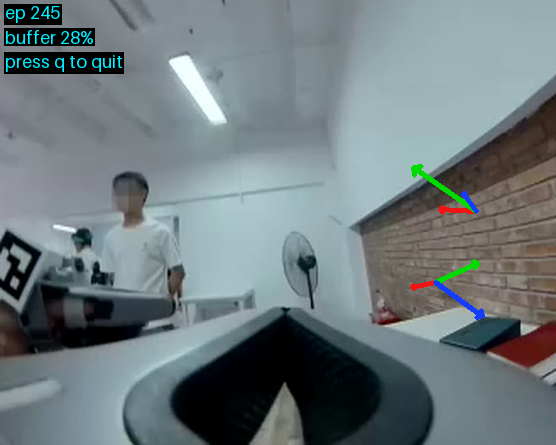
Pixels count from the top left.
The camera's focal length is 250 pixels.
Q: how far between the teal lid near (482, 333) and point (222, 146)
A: 3.86 metres.
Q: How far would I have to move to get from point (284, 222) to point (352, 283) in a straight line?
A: 1.25 metres.
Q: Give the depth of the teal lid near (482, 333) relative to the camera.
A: 0.63 metres.
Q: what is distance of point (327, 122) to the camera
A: 3.60 metres.
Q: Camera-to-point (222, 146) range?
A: 3.84 metres.
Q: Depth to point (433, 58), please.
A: 0.78 metres.
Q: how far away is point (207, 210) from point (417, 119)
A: 3.26 metres.
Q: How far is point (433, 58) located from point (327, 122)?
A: 2.96 metres.
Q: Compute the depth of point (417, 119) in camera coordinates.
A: 1.04 metres.
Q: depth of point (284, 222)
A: 3.61 metres.
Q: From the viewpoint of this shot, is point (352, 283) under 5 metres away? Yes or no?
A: Yes.
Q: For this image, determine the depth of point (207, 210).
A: 3.78 metres.
